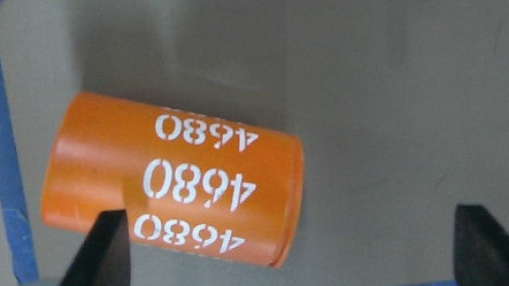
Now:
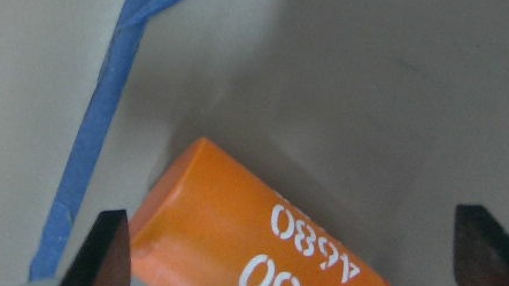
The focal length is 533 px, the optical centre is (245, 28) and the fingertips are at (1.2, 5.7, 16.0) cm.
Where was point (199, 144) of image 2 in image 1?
[75, 98]
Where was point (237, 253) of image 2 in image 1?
[132, 168]
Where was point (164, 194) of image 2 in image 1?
[54, 152]
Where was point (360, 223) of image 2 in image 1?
[262, 99]
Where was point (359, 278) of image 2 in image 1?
[257, 141]
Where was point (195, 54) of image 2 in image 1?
[47, 24]
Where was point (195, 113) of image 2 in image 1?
[77, 74]
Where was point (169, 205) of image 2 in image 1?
[57, 158]
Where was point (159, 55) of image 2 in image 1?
[17, 41]
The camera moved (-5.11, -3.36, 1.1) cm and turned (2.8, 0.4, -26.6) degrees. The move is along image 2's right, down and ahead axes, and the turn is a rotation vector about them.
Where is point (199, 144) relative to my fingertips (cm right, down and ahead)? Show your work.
In image 1: (75, 98)
Lens distortion: small
With the camera's turn undone = (75, 98) rotated by (-2.8, -0.4, 26.6) degrees = (51, 39)
Shift in x = 51 − 199 = -148 px
Pixels from centre = 51 − 245 = -194 px
Depth = (focal length × move right − pixels from centre × move ahead) / shift = (533 × (-5.11) − (-194) × 1.1) / (-148) = (-2723.63 − (-213.4)) / (-148) = -2510.23 / (-148) = 17.0 cm
Right of the camera = (x − centre x) × depth / focal length = (199 − 245) × 17.0 / 533 = -1.5 cm
Down from the camera = (y − centre y) × depth / focal length = (144 − 28) × 17.0 / 533 = 3.7 cm
From the fingertips = (right, down, depth) − fingertips = (-1.5, 3.7, 17.0) − (1.2, 5.7, 16.0) = (-2.7, -2.0, 1.0) cm
Between the fingers? no
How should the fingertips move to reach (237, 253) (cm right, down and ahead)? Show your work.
In image 1: (132, 168)
Lens distortion: small
With the camera's turn undone = (132, 168) rotated by (-2.8, -0.4, 26.6) degrees = (70, 128)
Shift in x = 70 − 237 = -167 px
Pixels from centre = 70 − 245 = -175 px
Depth = (focal length × move right − pixels from centre × move ahead) / shift = (533 × (-5.11) − (-175) × 1.1) / (-167) = (-2723.63 − (-192.5)) / (-167) = -2531.13 / (-167) = 15.2 cm
Right of the camera = (x − centre x) × depth / focal length = (237 − 245) × 15.2 / 533 = -0.2 cm
Down from the camera = (y − centre y) × depth / focal length = (253 − 28) × 15.2 / 533 = 6.4 cm
From the fingertips = (right, down, depth) − fingertips = (-0.2, 6.4, 15.2) − (1.2, 5.7, 16.0) = (-1.4, 0.7, -0.8) cm
Between the fingers? yes
